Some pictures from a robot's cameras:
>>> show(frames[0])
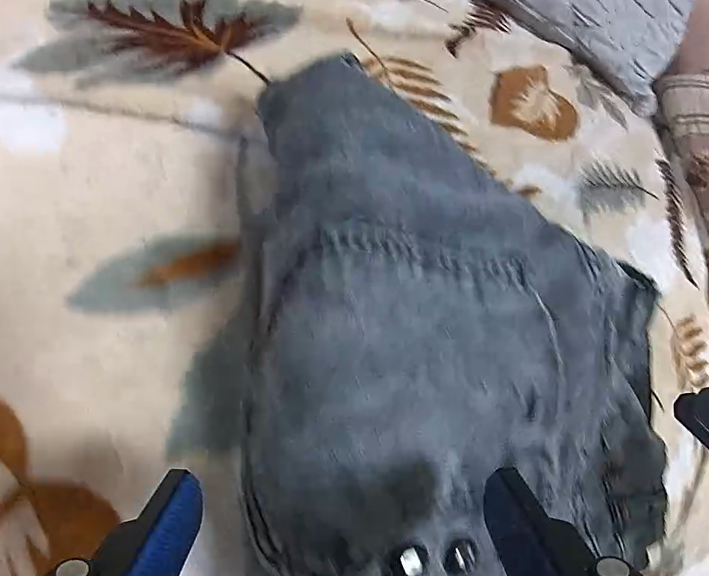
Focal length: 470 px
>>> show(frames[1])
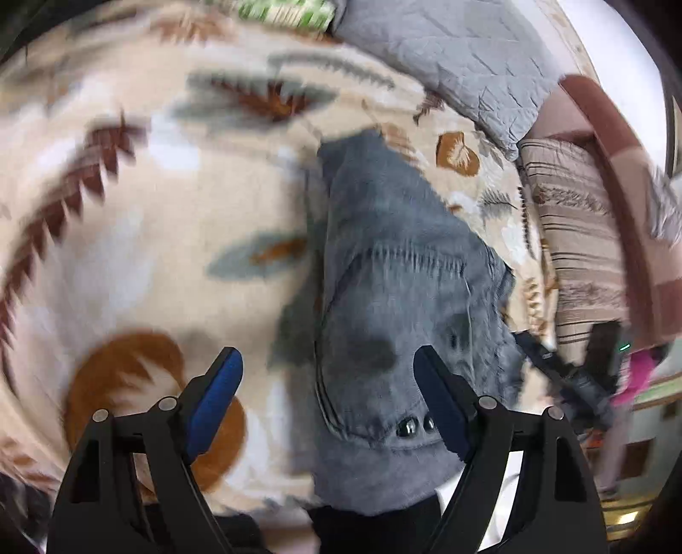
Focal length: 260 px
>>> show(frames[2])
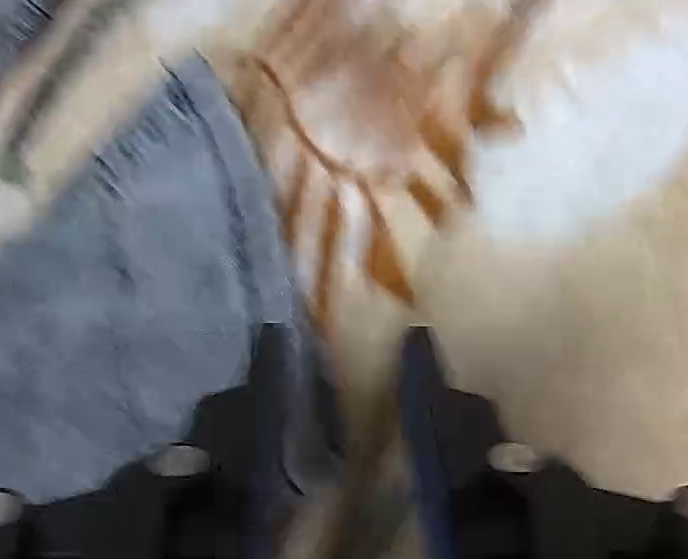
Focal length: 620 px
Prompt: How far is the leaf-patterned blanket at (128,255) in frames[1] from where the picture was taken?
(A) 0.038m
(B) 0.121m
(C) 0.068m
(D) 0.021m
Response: (B) 0.121m

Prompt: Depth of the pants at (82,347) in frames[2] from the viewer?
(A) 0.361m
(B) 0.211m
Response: (B) 0.211m

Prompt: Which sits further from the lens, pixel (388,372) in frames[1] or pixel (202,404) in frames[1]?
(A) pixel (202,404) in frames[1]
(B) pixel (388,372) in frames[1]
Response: (B) pixel (388,372) in frames[1]

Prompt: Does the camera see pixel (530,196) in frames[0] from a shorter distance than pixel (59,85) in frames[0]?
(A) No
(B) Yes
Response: (A) No

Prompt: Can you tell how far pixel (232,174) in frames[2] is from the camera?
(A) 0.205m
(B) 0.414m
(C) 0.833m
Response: (A) 0.205m

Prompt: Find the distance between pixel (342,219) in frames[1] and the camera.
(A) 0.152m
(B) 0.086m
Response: (A) 0.152m

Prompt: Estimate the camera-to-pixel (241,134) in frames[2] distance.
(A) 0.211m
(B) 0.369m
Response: (A) 0.211m

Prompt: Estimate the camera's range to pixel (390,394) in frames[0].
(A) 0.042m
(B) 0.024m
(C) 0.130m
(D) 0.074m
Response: (C) 0.130m

